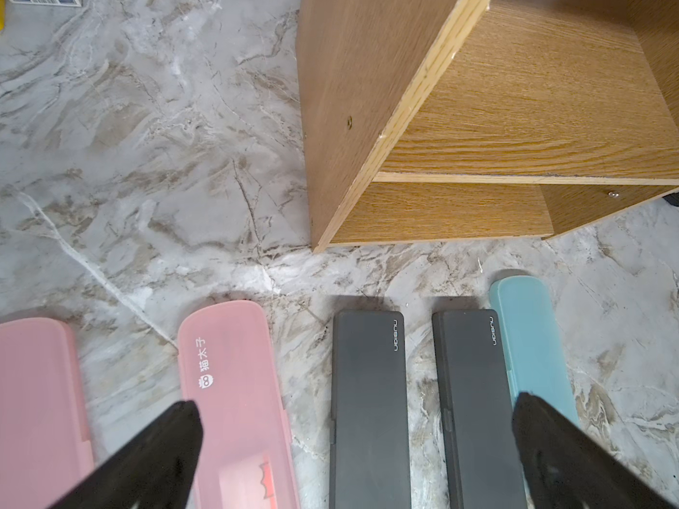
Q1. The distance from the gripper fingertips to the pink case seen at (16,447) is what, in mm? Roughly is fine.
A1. About 295 mm straight-line.

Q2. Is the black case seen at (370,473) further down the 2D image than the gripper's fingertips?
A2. Yes.

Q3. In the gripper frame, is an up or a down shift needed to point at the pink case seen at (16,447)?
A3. For pointing at the pink case seen at (16,447), the required vertical shift in the gripper's frame is down.

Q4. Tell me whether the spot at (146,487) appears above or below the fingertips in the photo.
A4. In the photo, the spot at (146,487) is below the fingertips.

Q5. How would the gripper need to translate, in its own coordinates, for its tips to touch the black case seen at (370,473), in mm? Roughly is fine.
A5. You'd move 11 mm to the right, 208 mm down and 96 mm forward.

